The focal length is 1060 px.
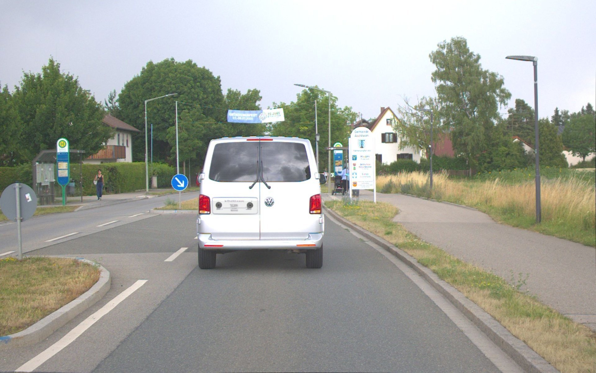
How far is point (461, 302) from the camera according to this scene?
38.2 feet

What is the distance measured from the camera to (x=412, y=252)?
18.1 m

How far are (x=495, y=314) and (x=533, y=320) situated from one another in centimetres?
58

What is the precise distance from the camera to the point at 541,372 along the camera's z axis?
7588mm

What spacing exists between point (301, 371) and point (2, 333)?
292 cm

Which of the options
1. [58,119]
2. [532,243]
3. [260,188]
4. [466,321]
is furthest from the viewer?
[58,119]

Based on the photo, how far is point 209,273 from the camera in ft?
50.6

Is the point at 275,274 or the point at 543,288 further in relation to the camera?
the point at 275,274

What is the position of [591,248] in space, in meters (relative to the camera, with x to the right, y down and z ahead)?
(5.51, 1.22, 19.86)

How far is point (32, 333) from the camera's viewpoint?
9.32 metres

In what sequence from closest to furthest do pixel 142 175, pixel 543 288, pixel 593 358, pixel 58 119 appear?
1. pixel 593 358
2. pixel 543 288
3. pixel 58 119
4. pixel 142 175

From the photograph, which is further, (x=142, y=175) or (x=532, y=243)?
(x=142, y=175)

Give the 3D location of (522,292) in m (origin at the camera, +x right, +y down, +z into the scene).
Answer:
(2.46, 1.19, 11.55)

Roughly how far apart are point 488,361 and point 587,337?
111 centimetres

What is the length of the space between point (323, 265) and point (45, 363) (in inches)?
291

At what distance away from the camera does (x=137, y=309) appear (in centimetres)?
1155

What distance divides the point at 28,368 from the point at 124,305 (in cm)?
360

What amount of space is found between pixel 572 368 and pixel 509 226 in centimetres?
1958

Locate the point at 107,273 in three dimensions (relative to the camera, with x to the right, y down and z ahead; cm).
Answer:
(-251, 120, 1418)

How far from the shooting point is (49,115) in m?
52.3

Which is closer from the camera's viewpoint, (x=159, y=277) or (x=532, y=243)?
(x=159, y=277)

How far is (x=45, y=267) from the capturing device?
1563cm

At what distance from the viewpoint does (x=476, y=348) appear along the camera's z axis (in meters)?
9.00
